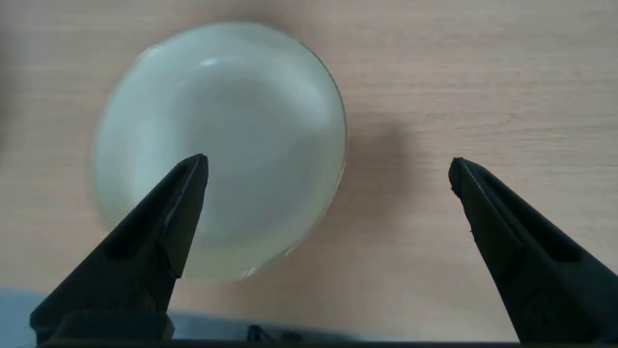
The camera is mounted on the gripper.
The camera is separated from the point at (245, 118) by 203mm.
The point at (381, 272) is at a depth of 183mm.
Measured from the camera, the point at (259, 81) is 202mm away.
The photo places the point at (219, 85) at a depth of 205mm.
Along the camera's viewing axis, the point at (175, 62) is 201mm out.
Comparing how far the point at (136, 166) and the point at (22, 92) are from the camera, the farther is the point at (22, 92).
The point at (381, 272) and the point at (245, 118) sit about 126mm from each other.
